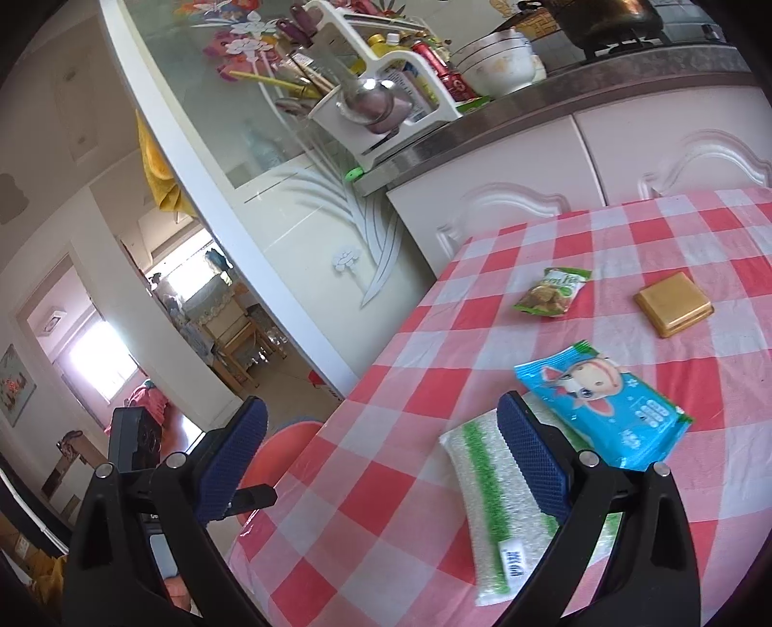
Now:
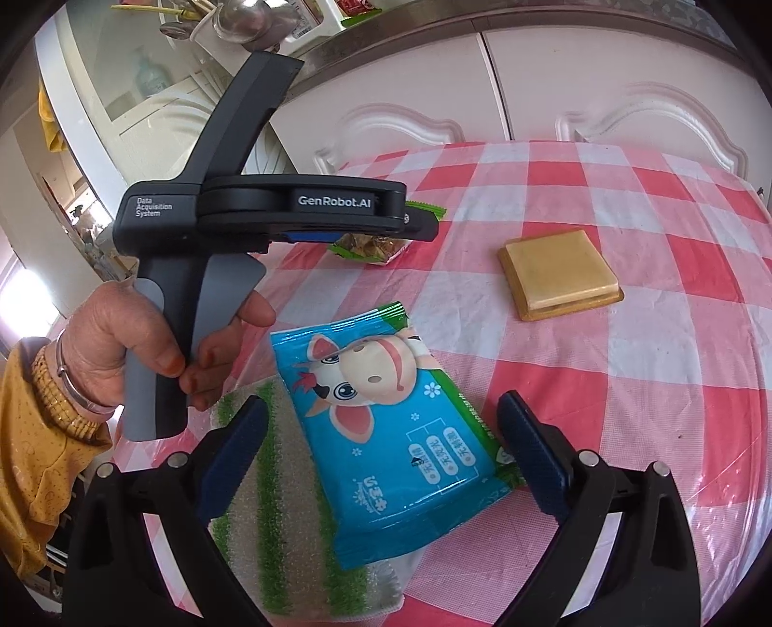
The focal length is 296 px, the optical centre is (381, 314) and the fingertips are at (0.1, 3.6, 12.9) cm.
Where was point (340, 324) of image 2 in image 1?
[552, 359]
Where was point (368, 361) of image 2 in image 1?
[590, 374]
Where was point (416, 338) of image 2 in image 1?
[608, 358]
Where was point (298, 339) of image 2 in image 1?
[531, 370]
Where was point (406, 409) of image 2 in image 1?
[624, 395]
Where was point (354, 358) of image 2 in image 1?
[580, 374]
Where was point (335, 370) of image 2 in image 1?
[573, 382]
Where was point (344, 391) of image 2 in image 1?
[585, 392]
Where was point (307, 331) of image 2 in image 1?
[532, 365]
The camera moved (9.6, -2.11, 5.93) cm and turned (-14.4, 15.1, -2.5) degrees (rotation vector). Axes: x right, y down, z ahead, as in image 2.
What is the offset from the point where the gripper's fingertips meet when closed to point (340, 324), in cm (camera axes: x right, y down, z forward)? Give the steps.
Same point in image 1: (552, 359)
Lens distortion: too large to triangulate
Depth by eye ≈ 16.4 cm
Right of the camera = (x - centre x) · depth / focal length = (340 - 381) · 16.4 / 296 = -2.3 cm
Down from the camera = (y - centre y) · depth / focal length = (324 - 314) · 16.4 / 296 = 0.6 cm
From the fingertips = (right, down, depth) - fingertips = (-2.3, 0.6, 16.4) - (0.1, 3.6, 12.9) = (-2.4, -3.0, 3.5) cm
Between the fingers? no
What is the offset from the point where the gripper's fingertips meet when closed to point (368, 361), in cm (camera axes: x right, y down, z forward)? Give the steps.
Same point in image 1: (590, 374)
Lens distortion: too large to triangulate
Depth by eye ≈ 13.3 cm
Right of the camera = (x - centre x) · depth / focal length = (368 - 381) · 13.3 / 296 = -0.6 cm
Down from the camera = (y - centre y) · depth / focal length = (361 - 314) · 13.3 / 296 = 2.1 cm
From the fingertips = (right, down, depth) - fingertips = (-0.6, 2.1, 13.3) - (0.1, 3.6, 12.9) = (-0.7, -1.5, 0.4) cm
Between the fingers? maybe
